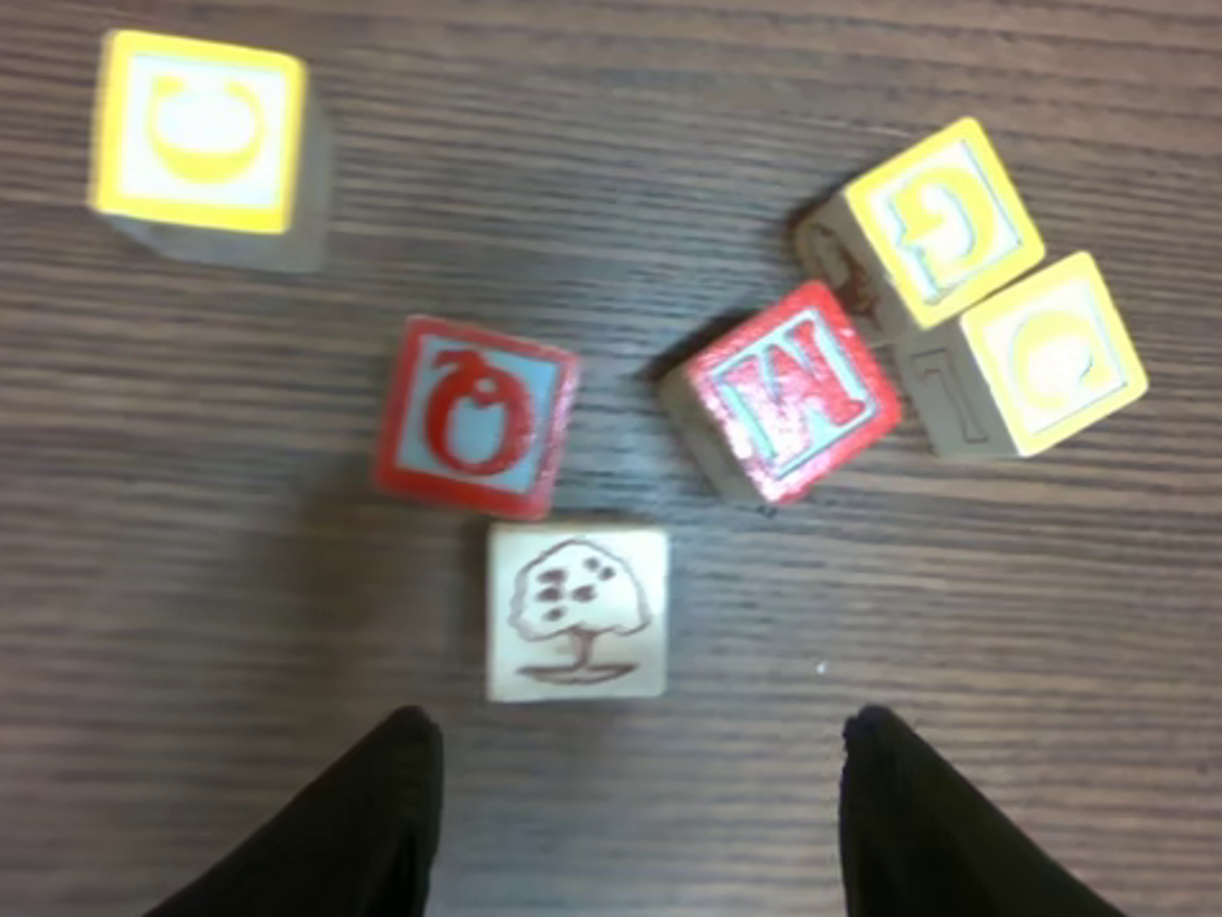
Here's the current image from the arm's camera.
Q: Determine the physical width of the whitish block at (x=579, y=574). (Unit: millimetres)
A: 30 mm
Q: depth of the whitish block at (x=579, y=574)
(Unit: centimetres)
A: 14.2 cm
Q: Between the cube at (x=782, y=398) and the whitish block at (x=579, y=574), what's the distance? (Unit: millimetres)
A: 47 mm
